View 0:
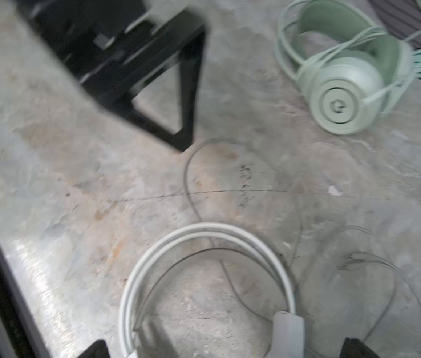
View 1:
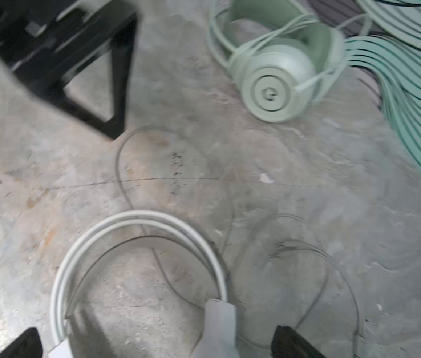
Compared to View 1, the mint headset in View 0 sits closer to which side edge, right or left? Right.
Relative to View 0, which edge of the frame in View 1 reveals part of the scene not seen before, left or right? Right.
